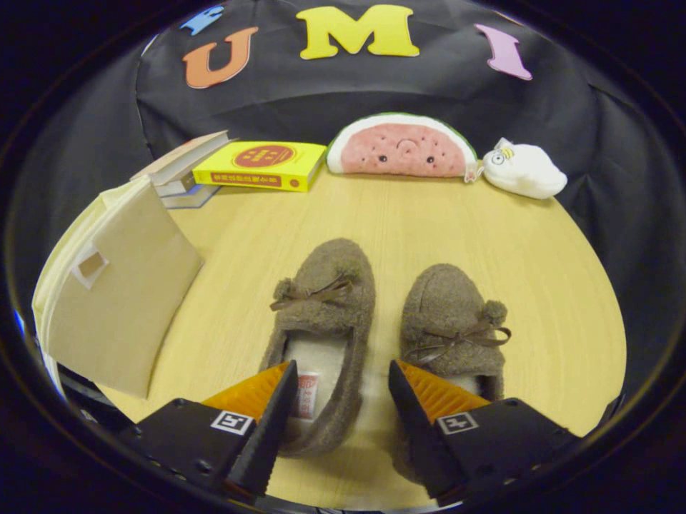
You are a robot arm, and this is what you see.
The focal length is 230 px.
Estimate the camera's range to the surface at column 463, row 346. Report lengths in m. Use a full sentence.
The camera is separated from the surface at column 463, row 346 by 0.127 m.

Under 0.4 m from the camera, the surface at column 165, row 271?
Yes.

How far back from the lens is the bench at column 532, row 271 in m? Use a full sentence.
From the viewpoint of this photo, the bench at column 532, row 271 is 0.243 m away.

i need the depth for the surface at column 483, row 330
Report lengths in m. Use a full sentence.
Along the camera's viewing axis, the surface at column 483, row 330 is 0.131 m out.

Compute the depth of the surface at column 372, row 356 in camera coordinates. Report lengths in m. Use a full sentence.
Relative to the camera, the surface at column 372, row 356 sits at a depth of 0.183 m.

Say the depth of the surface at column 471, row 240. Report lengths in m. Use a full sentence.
The distance from the camera to the surface at column 471, row 240 is 0.295 m.

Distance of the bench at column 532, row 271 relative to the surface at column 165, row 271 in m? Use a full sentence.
A straight line from the surface at column 165, row 271 to the bench at column 532, row 271 would be 0.480 m long.

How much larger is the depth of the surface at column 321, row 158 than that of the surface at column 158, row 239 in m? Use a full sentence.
From the viewpoint, the surface at column 321, row 158 is farther than the surface at column 158, row 239 by approximately 0.278 m.

